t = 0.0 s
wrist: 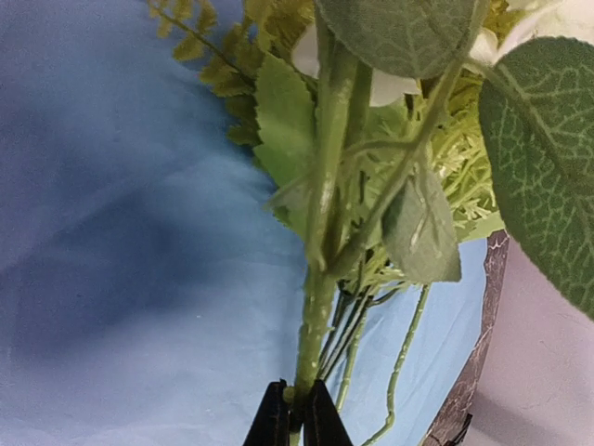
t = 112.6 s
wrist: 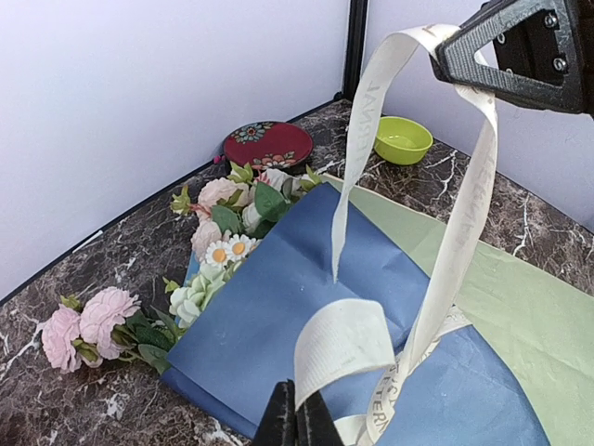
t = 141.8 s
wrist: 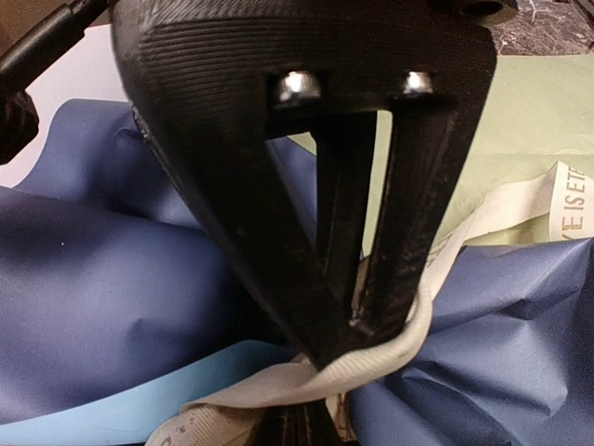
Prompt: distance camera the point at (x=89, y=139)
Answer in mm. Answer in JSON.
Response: {"value_mm": 121}

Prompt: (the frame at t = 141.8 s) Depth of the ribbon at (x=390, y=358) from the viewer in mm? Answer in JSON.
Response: {"value_mm": 66}

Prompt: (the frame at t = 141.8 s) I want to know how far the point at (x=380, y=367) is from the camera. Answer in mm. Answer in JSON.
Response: {"value_mm": 66}

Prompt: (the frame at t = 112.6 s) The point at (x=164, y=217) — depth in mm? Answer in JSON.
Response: {"value_mm": 451}

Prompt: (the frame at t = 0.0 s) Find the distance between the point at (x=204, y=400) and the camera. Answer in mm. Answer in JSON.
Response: {"value_mm": 119}

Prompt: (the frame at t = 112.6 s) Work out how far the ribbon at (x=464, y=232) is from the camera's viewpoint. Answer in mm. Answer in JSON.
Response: {"value_mm": 124}

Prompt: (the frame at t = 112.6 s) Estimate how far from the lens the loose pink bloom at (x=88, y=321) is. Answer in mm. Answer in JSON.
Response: {"value_mm": 263}

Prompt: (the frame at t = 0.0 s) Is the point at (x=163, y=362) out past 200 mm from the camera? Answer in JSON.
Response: {"value": false}

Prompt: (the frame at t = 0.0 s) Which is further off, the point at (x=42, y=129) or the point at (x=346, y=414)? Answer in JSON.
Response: {"value": "point at (x=346, y=414)"}

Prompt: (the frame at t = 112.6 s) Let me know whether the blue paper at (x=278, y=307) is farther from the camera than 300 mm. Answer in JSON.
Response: {"value": false}

